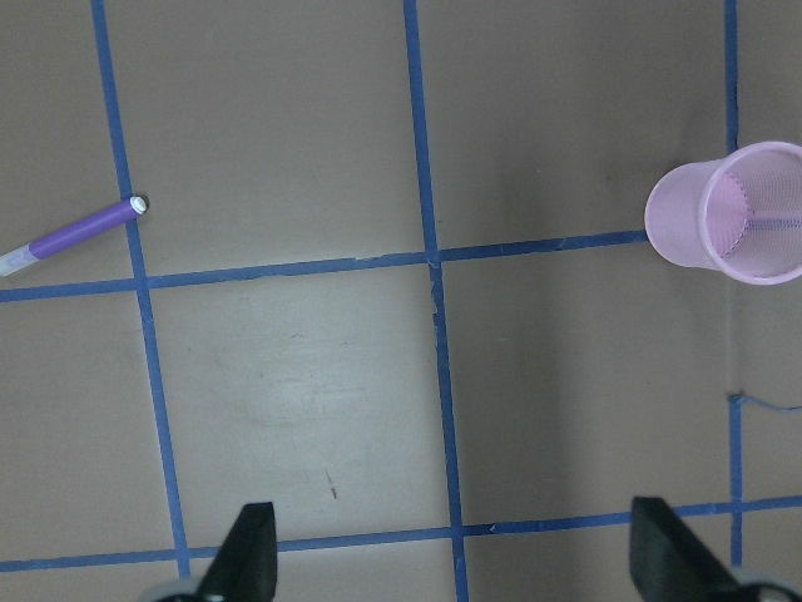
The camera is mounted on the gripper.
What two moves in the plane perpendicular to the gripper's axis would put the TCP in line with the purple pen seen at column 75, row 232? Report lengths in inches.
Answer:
Left: 10.8 inches, then up: 3.1 inches
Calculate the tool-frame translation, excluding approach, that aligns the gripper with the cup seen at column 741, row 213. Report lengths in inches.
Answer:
Right: 10.0 inches, then up: 3.7 inches
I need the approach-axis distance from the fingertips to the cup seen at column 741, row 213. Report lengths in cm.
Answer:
31.6 centimeters
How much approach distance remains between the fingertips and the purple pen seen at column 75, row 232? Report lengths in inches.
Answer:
12.1 inches
